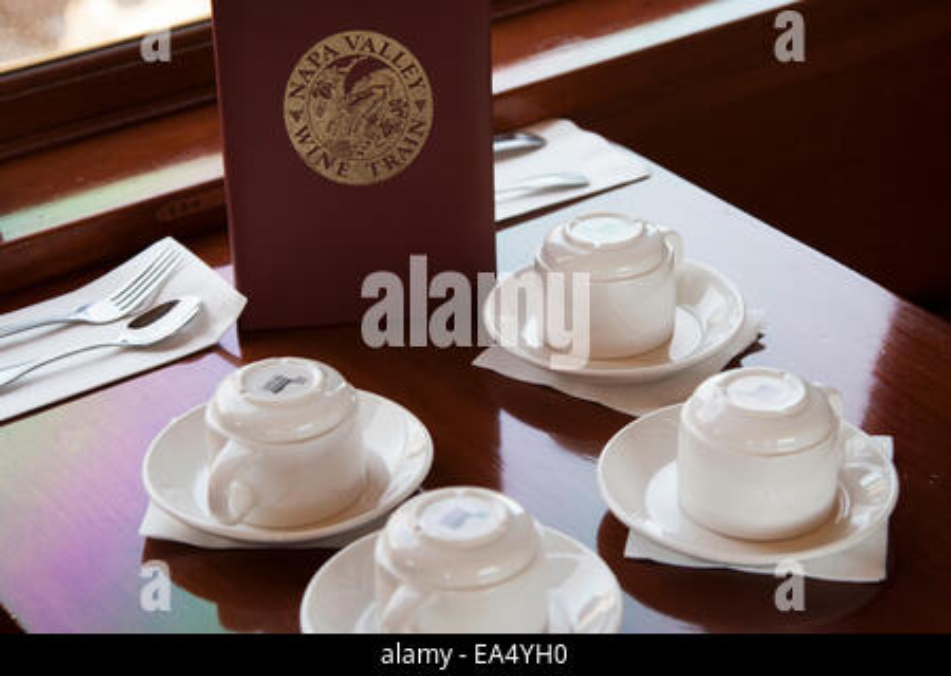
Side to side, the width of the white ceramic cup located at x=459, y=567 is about 7.7 cm.
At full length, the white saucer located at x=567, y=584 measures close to 15.3 cm.
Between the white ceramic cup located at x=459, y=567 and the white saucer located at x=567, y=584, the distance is 8.9 cm.
